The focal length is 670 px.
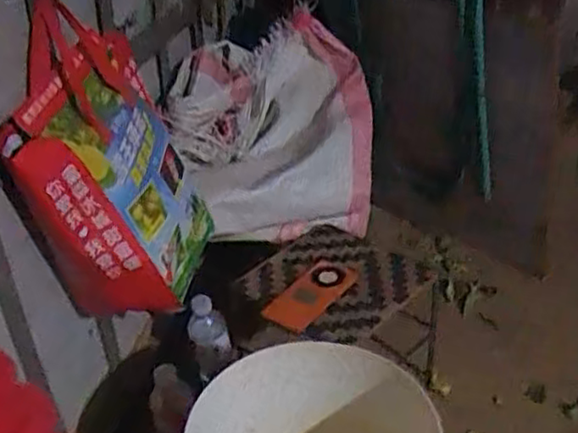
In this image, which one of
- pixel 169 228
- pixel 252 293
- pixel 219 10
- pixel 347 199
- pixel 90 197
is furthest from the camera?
pixel 219 10

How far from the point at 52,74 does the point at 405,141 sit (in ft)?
2.82

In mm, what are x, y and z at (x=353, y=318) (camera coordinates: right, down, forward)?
(91, 143, 944)

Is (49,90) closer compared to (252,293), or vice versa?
(49,90)

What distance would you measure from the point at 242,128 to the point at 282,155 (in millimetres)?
83

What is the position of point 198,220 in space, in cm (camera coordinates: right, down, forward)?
(-12.6, 0.6, 93.8)

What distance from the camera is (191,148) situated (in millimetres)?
1084

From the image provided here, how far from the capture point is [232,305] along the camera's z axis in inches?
40.16

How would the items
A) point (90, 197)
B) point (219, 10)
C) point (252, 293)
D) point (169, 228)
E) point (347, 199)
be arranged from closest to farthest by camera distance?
point (90, 197) → point (169, 228) → point (252, 293) → point (347, 199) → point (219, 10)

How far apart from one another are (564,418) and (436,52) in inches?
26.39

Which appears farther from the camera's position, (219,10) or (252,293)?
(219,10)

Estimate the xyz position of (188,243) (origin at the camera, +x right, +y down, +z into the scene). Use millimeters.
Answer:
(-135, 37, 904)

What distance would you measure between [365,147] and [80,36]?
526mm

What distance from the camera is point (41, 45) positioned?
29.94 inches

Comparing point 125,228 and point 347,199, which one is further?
point 347,199

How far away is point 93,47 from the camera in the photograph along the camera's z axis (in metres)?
0.81

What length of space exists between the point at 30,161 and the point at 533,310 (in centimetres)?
95.8

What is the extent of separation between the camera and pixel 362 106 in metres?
1.18

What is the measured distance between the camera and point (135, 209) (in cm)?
81.0

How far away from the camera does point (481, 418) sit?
42.47 inches

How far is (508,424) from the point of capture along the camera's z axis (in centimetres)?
107.0

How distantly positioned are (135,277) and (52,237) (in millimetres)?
110

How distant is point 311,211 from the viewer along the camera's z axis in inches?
43.13
